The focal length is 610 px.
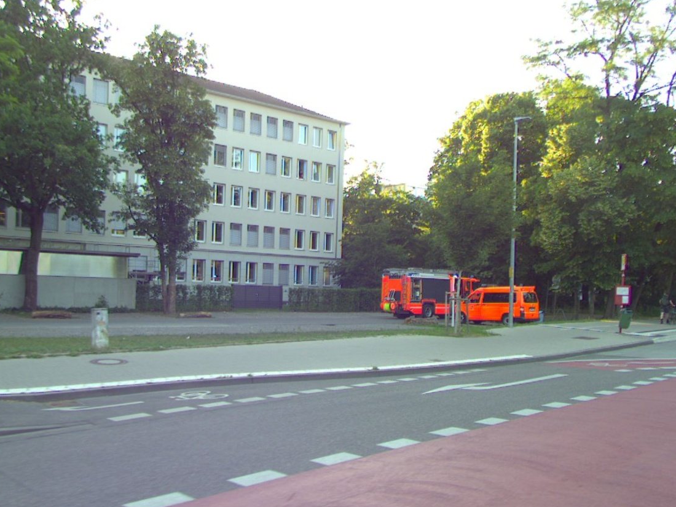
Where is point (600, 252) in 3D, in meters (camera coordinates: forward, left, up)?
(41.70, -16.26, -0.06)

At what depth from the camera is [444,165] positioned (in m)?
22.1

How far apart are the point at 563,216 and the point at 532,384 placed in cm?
3146

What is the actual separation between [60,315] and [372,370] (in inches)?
834

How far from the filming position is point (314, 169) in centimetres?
5916

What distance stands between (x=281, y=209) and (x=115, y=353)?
4429 centimetres

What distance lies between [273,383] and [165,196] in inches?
918

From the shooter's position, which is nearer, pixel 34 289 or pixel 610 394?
pixel 610 394

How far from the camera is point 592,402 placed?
9502 millimetres

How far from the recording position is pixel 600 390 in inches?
429

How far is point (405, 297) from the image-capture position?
3981 centimetres

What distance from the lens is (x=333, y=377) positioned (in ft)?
39.5

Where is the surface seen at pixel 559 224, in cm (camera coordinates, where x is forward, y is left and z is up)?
(4094, -1353, 164)

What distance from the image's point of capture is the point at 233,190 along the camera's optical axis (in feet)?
174

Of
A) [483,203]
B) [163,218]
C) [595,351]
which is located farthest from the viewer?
[163,218]

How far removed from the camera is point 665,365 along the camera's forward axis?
15469 millimetres

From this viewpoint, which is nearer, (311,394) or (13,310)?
(311,394)

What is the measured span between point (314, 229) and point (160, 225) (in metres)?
24.9

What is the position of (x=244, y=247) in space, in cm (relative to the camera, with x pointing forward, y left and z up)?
(5326, 831, 50)

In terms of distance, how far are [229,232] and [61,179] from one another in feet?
75.9

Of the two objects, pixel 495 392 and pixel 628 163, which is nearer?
pixel 495 392

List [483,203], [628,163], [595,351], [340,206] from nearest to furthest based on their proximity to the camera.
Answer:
[595,351]
[483,203]
[628,163]
[340,206]

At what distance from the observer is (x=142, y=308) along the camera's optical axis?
121 ft
